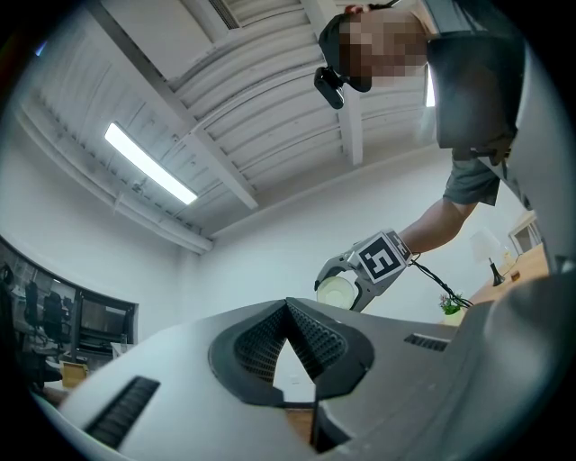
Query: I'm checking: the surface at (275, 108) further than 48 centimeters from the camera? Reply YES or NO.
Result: YES
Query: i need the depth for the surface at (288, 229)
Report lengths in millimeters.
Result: Looks like 1640 millimeters.
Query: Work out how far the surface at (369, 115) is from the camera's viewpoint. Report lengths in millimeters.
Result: Looks like 1135 millimeters.
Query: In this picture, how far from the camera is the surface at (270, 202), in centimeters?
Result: 173 centimeters.
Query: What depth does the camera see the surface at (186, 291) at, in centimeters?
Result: Depth: 169 centimeters.
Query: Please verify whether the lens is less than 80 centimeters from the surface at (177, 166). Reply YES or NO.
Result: NO
